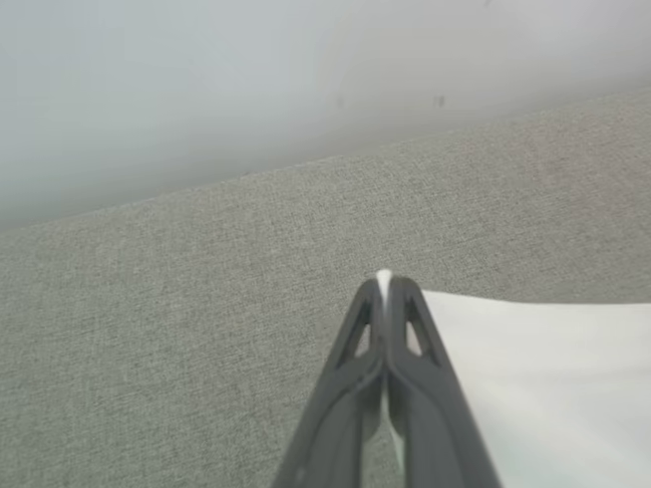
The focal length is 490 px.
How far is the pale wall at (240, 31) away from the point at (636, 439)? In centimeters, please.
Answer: 33.0 cm
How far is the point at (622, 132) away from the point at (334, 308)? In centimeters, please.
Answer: 18.4 cm
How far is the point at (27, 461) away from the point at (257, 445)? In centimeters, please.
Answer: 7.2 cm
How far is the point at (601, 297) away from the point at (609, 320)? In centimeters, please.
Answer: 1.0 cm
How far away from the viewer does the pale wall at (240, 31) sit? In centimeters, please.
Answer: 34.3 cm
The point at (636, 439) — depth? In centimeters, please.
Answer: 14.9 cm
